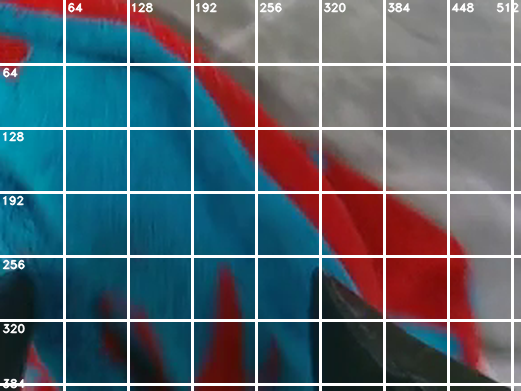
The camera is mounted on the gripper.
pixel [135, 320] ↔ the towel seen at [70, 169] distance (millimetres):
37
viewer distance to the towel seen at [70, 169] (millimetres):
146
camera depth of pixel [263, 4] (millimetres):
178
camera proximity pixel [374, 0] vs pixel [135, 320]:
pixel [135, 320]
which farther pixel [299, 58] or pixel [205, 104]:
pixel [299, 58]
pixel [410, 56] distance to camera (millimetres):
190
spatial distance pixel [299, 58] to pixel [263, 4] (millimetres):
17
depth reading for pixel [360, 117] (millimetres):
196
